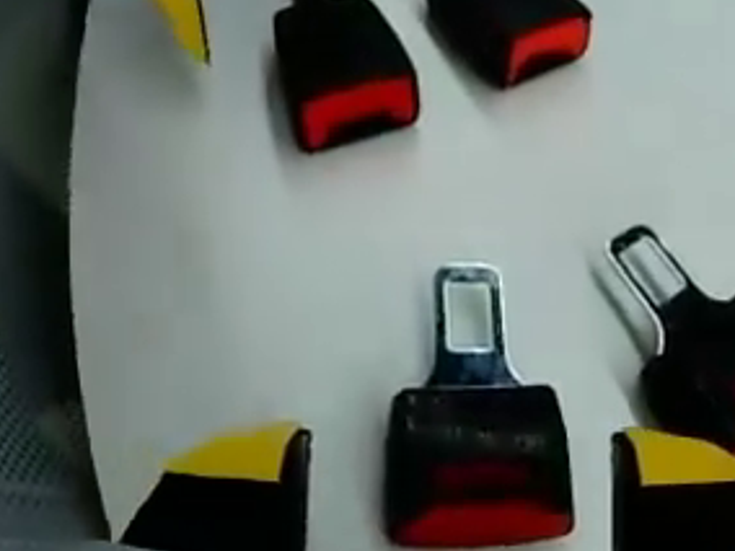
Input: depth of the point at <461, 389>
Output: roughly 15.5 centimetres
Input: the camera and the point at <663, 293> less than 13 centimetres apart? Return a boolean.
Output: false
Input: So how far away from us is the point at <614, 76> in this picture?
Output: roughly 22.5 centimetres
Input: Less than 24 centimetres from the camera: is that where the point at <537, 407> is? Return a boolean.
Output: true
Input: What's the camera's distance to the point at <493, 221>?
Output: roughly 19.9 centimetres
